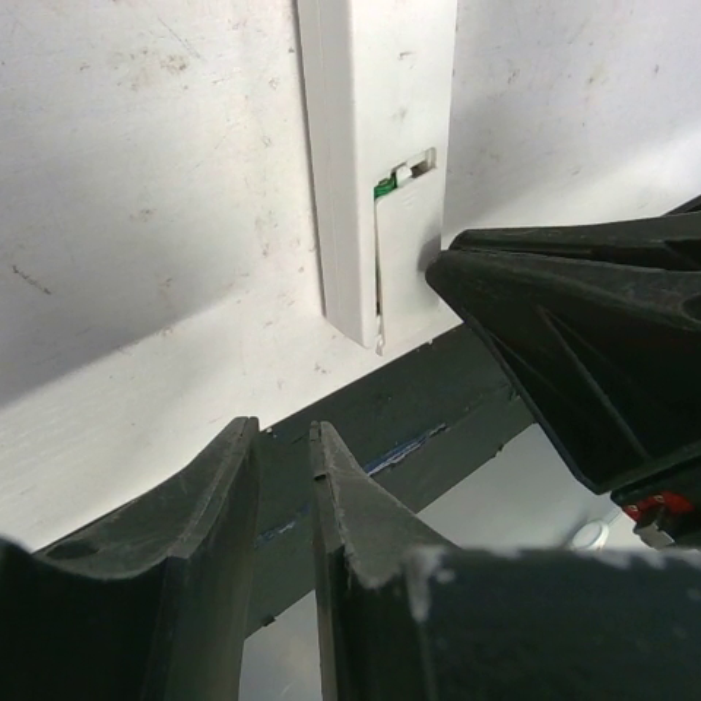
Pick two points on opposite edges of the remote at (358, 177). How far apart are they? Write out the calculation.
True span ~ 3.9 cm
Endpoints: (311, 177), (444, 177)
Apparent span = 444 - 311 = 133 px
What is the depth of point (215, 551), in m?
0.083
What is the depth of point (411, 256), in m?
0.192
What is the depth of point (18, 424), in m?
0.158
